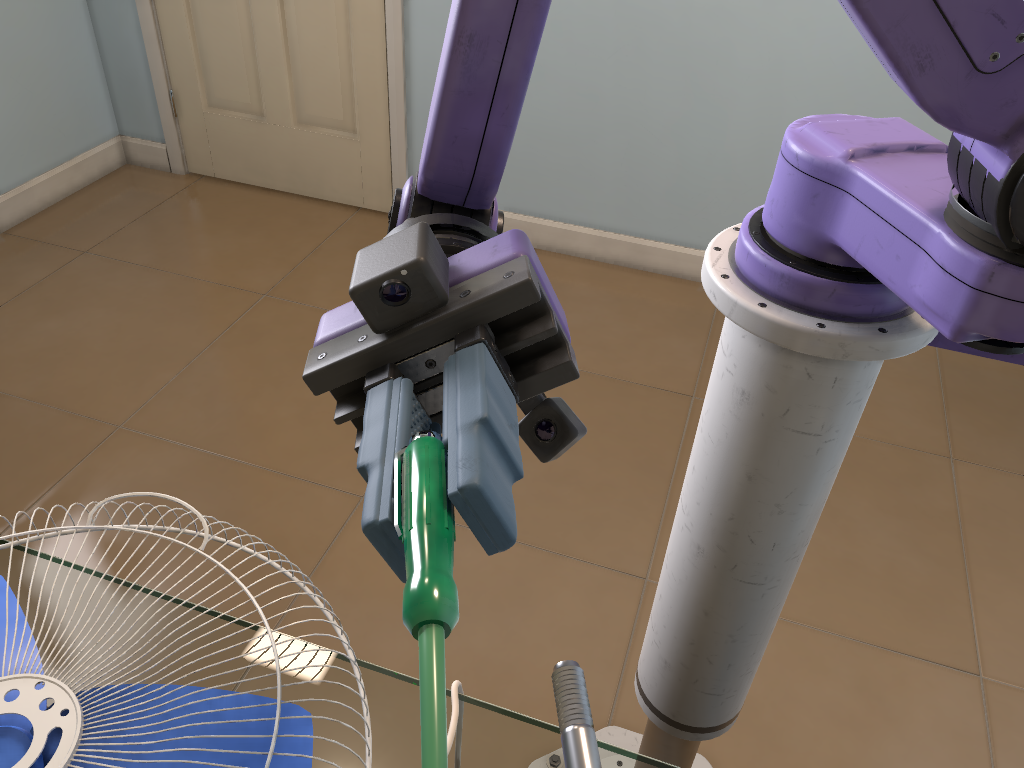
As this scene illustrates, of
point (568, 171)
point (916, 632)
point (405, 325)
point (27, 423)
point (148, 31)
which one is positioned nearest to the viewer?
point (405, 325)

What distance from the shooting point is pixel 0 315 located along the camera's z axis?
2173 millimetres

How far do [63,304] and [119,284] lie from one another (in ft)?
0.510

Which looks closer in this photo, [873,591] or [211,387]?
[873,591]

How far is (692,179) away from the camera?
2330 millimetres

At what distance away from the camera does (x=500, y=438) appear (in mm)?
262

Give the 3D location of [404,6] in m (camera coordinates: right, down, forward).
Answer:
(-0.300, -1.054, 2.306)

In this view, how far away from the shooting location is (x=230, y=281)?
2360 mm

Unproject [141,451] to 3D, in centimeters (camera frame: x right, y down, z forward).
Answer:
(-80.7, 14.7, 180.0)

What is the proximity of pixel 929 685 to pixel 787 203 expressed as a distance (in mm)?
1248

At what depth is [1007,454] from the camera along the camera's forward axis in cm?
194.0

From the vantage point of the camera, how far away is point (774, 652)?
1.480 metres

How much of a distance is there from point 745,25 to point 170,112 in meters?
1.855

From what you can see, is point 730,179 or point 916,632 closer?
point 916,632

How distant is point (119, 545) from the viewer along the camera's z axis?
5.230 feet

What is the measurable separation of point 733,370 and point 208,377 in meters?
1.672

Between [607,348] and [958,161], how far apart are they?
70.17 inches

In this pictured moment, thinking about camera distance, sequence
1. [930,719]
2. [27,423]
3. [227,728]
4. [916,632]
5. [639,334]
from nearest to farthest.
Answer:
1. [227,728]
2. [930,719]
3. [916,632]
4. [27,423]
5. [639,334]

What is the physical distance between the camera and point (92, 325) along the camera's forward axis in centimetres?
215.9

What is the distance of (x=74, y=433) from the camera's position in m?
1.833

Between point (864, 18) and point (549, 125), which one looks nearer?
point (864, 18)

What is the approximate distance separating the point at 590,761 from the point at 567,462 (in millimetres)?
1668

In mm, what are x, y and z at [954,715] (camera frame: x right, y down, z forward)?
(750, 562, 1400)
